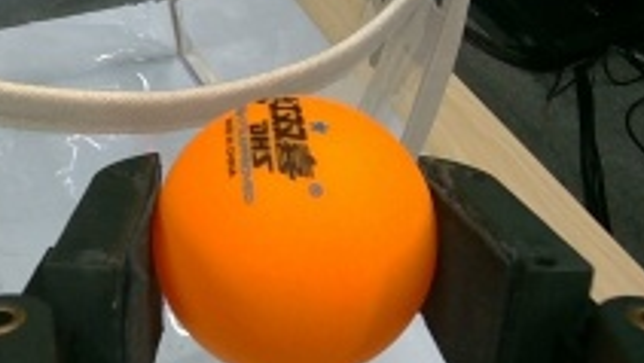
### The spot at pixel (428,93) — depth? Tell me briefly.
The z-distance from the camera to the spot at pixel (428,93) is 25.8 cm.

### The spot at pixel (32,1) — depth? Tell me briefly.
The z-distance from the camera to the spot at pixel (32,1) is 38.8 cm.

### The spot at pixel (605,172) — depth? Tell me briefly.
The z-distance from the camera to the spot at pixel (605,172) is 149.2 cm.

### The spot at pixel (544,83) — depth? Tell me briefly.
The z-distance from the camera to the spot at pixel (544,83) is 165.0 cm.

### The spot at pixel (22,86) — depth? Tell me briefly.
The z-distance from the camera to the spot at pixel (22,86) is 11.6 cm.

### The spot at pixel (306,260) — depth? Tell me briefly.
The z-distance from the camera to the spot at pixel (306,260) is 6.8 cm.

